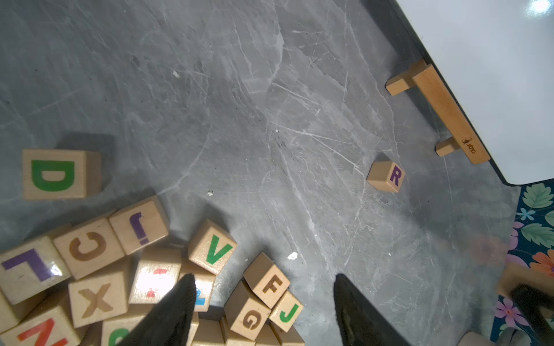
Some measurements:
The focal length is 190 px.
Q: Should you shift left or right to be lined up with the whiteboard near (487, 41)?
A: Right
Q: Is the gripper going to be short of the whiteboard even after moving 20 inches in the direction it points? Answer yes or no.
A: No
Q: To point my fingers straight at the whiteboard, up or down in my image?
A: Up
